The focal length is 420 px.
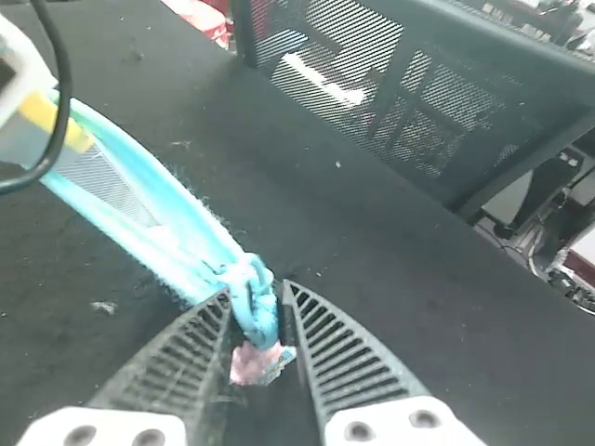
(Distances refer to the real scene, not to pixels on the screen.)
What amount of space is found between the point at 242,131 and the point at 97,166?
0.31m

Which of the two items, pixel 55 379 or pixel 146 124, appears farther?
pixel 146 124

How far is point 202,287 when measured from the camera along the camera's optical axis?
0.588 ft

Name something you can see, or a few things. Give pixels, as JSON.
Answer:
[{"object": "blue zipper cord", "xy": [253, 282]}]

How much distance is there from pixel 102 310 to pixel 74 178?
0.553 ft

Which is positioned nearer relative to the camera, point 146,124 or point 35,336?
point 35,336

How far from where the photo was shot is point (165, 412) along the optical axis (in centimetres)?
8.0

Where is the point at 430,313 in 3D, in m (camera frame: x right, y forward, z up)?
(0.122, 0.372, -0.084)

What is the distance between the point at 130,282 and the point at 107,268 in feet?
0.07

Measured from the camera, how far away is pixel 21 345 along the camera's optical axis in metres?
0.28

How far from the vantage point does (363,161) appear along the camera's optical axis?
1.596 feet

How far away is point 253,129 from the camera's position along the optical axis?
480 millimetres

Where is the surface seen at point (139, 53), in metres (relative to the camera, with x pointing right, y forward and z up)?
(-0.189, 0.527, 0.206)

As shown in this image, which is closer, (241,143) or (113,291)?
(113,291)

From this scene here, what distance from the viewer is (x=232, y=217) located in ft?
1.28

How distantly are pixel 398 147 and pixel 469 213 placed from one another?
116 millimetres

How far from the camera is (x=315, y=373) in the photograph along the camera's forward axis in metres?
0.09

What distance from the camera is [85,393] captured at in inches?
10.70
